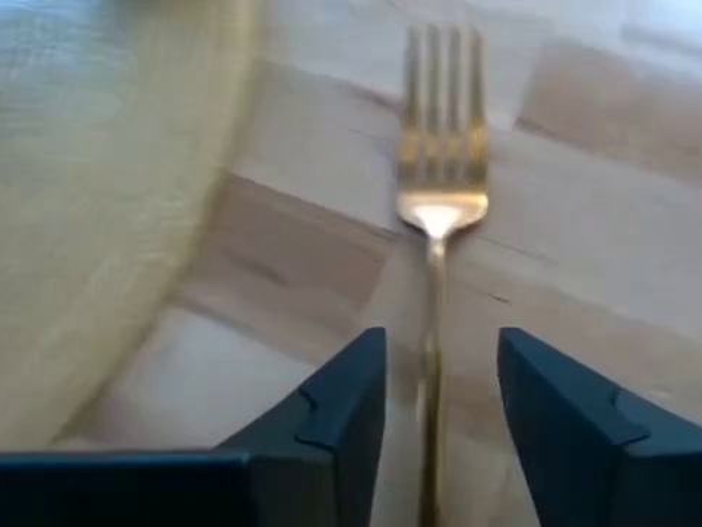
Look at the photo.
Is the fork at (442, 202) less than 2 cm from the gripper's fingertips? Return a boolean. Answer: false
